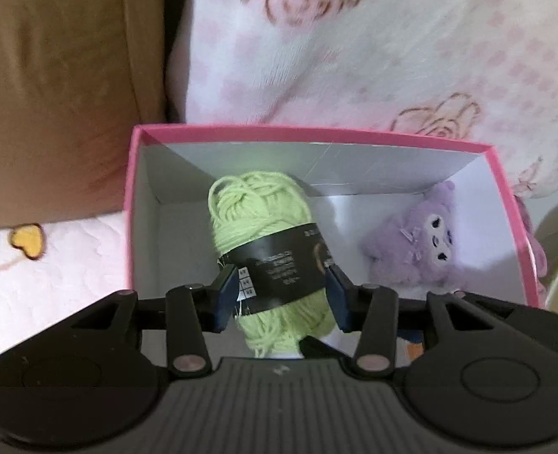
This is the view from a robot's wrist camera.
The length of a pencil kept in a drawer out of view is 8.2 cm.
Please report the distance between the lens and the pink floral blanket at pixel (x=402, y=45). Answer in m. 0.148m, roughly.
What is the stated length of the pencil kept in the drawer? 8.2 cm
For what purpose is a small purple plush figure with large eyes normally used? Play or decoration
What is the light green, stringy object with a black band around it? It is a skein of yarn with a black label.
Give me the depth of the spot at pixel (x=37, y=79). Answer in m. 0.102m.
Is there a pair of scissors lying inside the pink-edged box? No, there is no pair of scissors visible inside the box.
